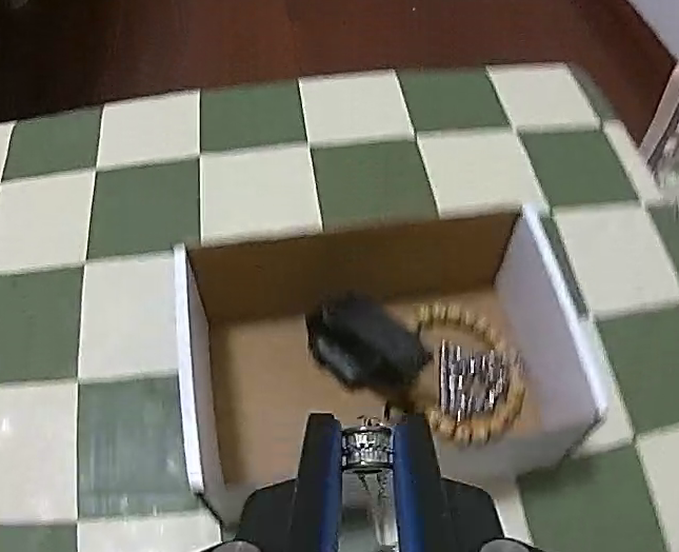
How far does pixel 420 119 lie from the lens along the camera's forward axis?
46.0cm

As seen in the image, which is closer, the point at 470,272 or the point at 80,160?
the point at 470,272

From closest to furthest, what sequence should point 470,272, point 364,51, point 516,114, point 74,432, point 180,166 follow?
point 74,432, point 470,272, point 180,166, point 516,114, point 364,51

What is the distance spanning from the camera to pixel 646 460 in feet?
1.05

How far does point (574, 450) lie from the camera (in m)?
0.30

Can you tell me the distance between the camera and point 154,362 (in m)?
0.35

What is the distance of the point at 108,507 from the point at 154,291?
0.13 metres

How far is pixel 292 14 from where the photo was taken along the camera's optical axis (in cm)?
127.4

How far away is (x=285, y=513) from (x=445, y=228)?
25.2 centimetres

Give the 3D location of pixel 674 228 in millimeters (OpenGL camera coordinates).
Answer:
(236, 33, -413)

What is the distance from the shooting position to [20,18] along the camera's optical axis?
1275 millimetres

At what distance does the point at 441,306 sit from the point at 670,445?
0.516 ft

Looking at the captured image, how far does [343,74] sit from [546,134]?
77.2 centimetres

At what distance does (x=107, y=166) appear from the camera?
42.8 cm

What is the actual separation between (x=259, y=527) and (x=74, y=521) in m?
0.26

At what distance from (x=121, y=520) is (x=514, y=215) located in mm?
257

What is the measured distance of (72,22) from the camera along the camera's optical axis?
1257 mm

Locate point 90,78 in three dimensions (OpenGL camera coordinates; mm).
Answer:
(-487, 380, -1151)

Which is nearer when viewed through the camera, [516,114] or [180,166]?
[180,166]

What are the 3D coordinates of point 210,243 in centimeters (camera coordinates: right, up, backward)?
(-6.2, 1.5, -30.8)

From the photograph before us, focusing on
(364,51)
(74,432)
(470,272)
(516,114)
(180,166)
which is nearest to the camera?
(74,432)

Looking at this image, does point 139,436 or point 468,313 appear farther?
point 468,313

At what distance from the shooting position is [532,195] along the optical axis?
423 millimetres
